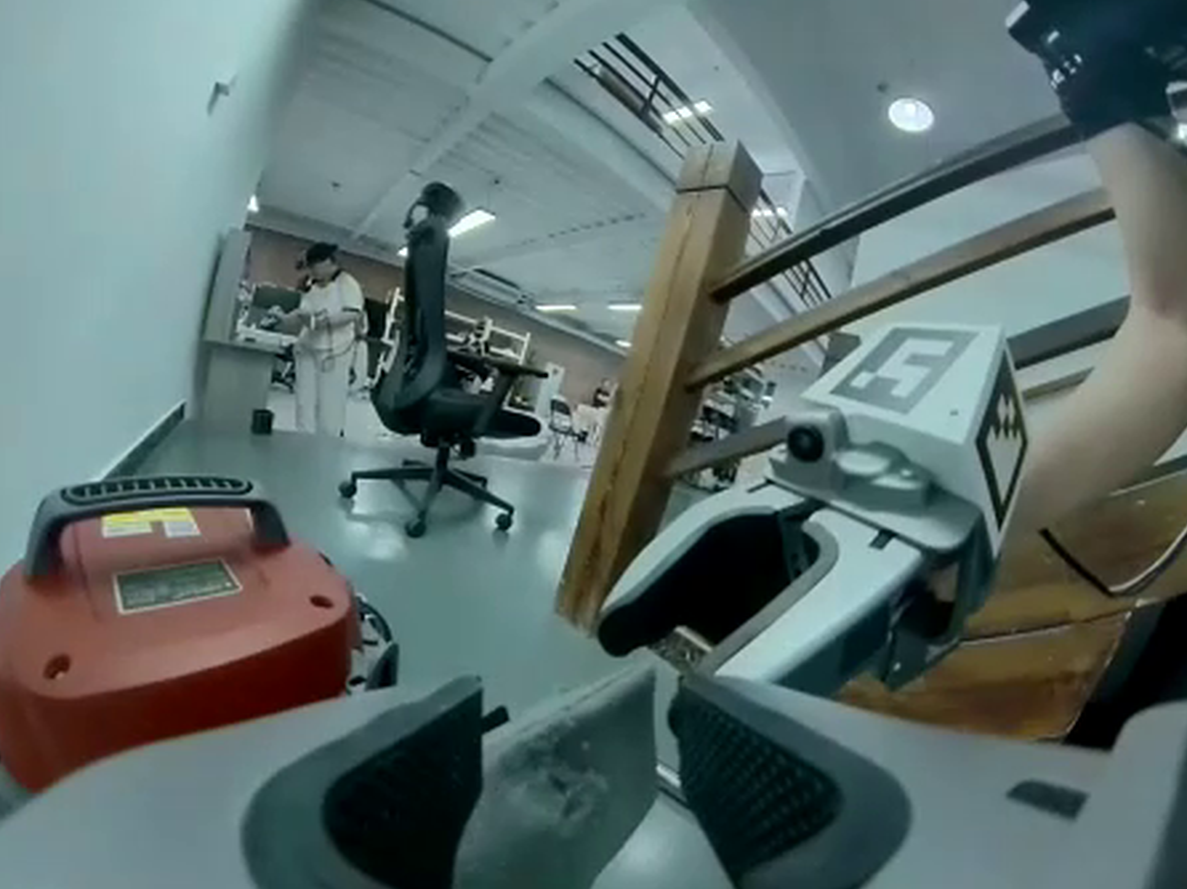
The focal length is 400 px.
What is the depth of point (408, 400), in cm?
122.2
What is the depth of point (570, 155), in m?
2.55
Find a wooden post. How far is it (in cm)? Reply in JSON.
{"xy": [677, 331], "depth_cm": 85.7}
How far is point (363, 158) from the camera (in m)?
3.13
